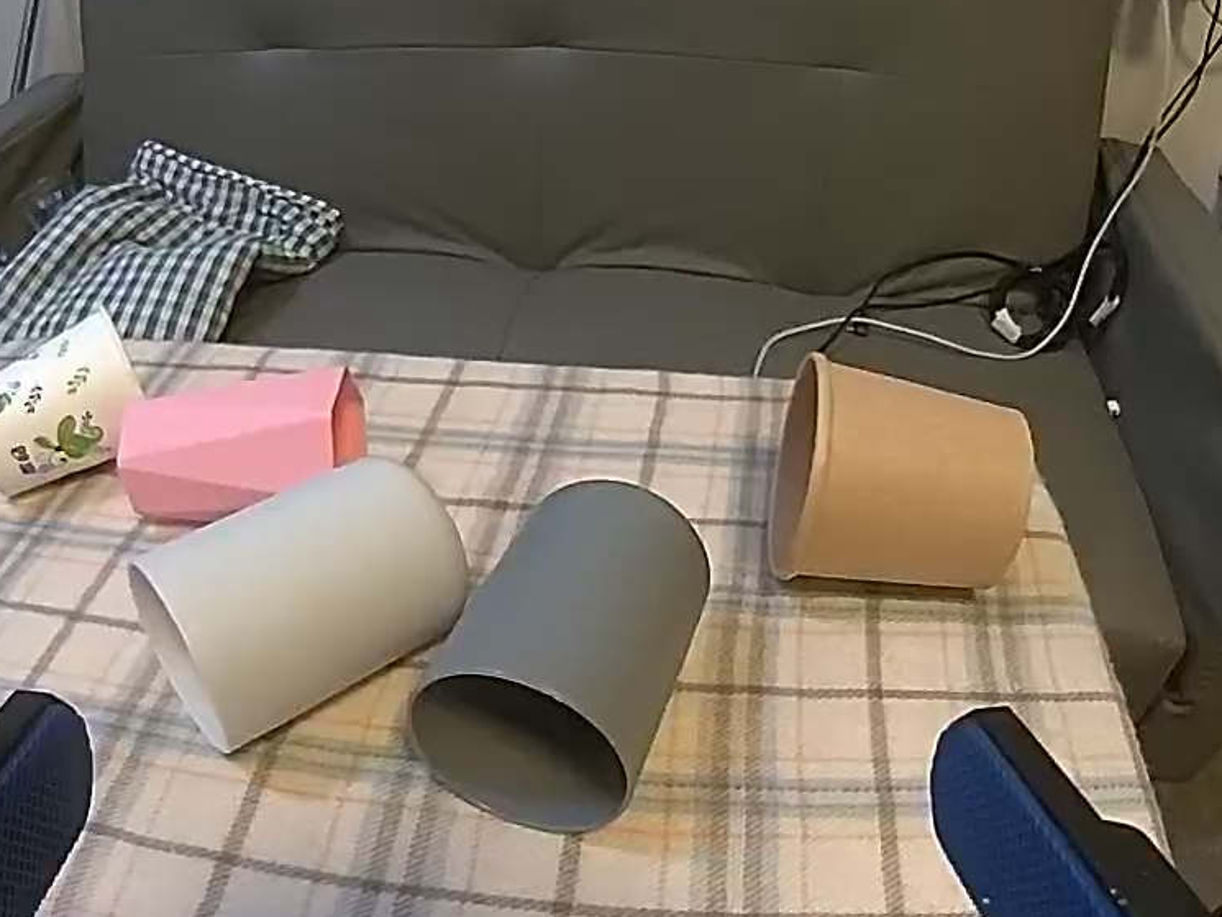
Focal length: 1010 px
Were the tan cup located at x=904, y=484 exchanged with an item placed at the very middle of the picture, in which direction, left or right, would the item be carried? Return JSON.
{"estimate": "right"}
To help someone find the tan cup located at x=904, y=484, should I tell them to look right of the grey cup located at x=630, y=566 in the image? Return JSON.
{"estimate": "yes"}
